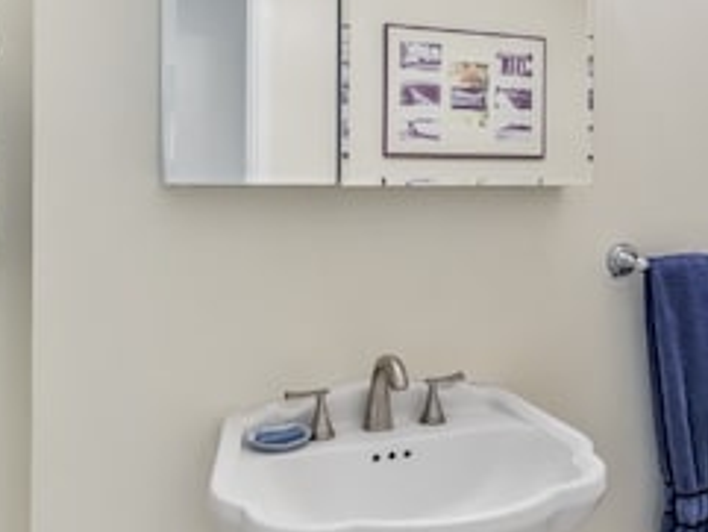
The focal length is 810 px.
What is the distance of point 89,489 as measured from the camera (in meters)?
1.53

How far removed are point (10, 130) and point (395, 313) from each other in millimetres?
751

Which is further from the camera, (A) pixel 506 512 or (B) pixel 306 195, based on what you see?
(B) pixel 306 195

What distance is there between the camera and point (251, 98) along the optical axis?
1457 mm

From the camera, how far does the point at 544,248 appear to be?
5.48ft

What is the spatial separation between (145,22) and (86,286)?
0.46 meters

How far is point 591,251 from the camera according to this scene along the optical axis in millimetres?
1701

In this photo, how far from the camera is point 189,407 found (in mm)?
1547

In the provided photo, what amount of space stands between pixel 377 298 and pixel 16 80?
74cm

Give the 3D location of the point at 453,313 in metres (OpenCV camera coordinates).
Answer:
(0.21, 0.09, 1.64)

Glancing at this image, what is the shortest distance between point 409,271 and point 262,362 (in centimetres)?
32

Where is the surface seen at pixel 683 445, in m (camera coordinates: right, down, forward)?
(0.70, 0.38, 1.66)

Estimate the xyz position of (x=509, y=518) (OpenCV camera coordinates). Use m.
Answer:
(0.23, 0.35, 1.18)

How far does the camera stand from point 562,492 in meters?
1.22

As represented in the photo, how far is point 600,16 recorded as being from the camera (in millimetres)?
1643

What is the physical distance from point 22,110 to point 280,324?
0.58 meters

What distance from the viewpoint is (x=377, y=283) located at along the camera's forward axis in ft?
5.24

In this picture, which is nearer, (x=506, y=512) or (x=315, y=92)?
(x=506, y=512)

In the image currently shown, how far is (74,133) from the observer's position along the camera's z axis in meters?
1.45

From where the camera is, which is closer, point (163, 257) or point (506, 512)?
point (506, 512)

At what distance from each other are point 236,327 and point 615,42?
3.20 ft
